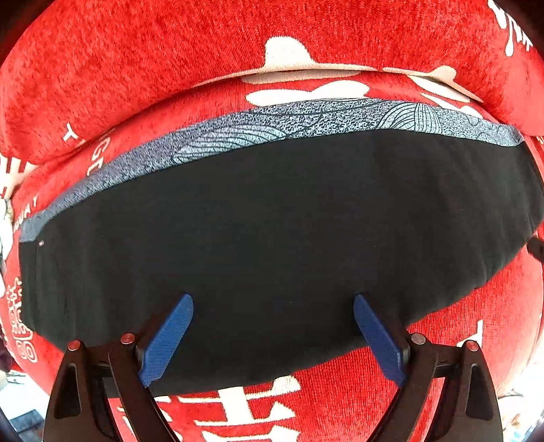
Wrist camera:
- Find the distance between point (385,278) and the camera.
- around 0.117 m
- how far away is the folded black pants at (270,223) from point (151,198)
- around 0.100 m
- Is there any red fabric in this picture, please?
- Yes, there is.
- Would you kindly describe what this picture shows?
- A folded black garment with a patterned grey band lies on red fabric with white designs, with dark gripper fingers with blue pads at the bottom of the view.
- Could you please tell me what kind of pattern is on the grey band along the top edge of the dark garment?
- Swirling, curved line pattern
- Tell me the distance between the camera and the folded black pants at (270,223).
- around 0.135 m
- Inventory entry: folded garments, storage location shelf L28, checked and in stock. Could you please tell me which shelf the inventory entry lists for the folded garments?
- The entry lists shelf L28.
